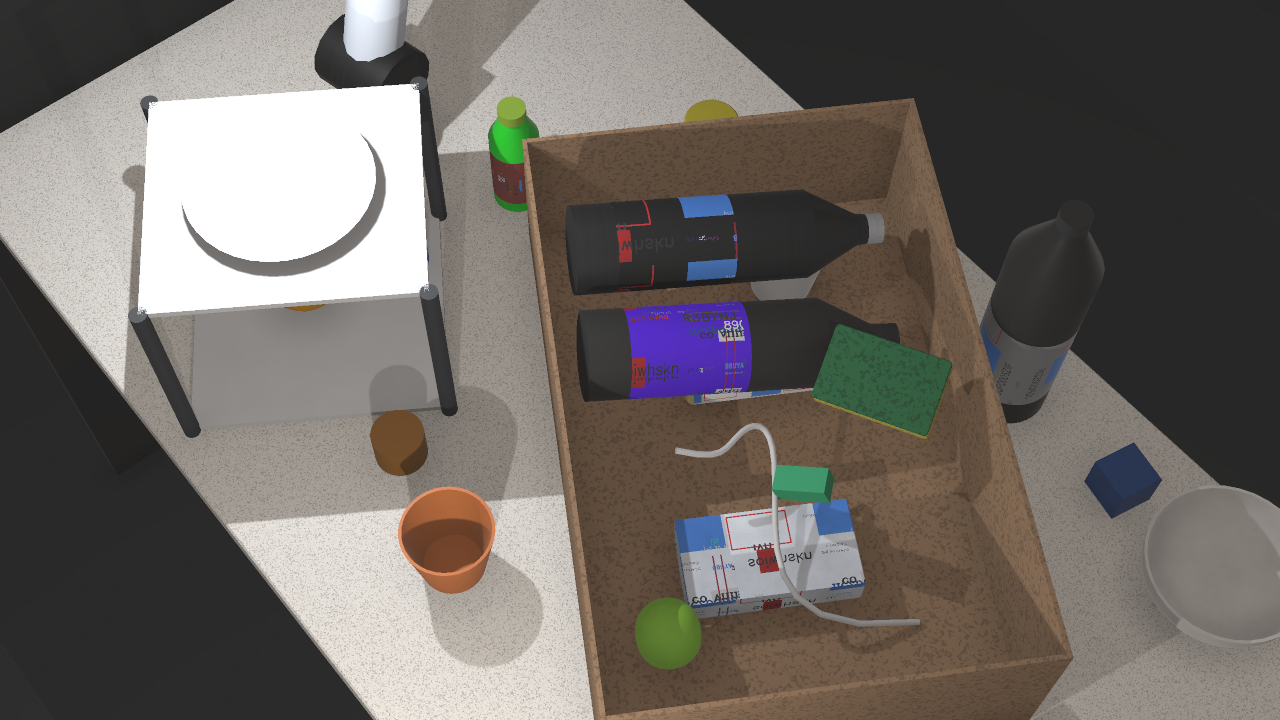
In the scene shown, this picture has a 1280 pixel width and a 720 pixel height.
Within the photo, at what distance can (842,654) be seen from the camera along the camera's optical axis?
5.134 ft

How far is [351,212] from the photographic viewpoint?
4.992 feet

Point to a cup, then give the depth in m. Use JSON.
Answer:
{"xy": [448, 538], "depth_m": 1.616}

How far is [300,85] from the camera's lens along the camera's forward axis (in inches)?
74.65

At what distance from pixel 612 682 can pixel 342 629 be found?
26.2 centimetres

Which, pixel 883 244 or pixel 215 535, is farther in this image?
pixel 215 535

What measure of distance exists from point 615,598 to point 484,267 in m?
0.40

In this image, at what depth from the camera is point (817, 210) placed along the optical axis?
1.61 meters

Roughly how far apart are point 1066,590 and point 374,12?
888mm

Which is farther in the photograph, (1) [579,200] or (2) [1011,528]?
(1) [579,200]

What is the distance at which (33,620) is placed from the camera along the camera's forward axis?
7.834ft

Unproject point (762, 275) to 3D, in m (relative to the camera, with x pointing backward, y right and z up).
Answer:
(-1.618, 0.120, 0.082)

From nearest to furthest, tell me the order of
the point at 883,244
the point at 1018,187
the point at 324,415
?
1. the point at 324,415
2. the point at 883,244
3. the point at 1018,187

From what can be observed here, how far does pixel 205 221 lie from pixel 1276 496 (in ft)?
5.66

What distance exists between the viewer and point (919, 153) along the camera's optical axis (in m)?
1.67

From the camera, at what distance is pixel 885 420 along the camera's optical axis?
1.53 meters

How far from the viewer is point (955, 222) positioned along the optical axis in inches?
108.62

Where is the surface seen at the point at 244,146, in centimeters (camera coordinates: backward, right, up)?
(-156.4, -37.3, 20.1)
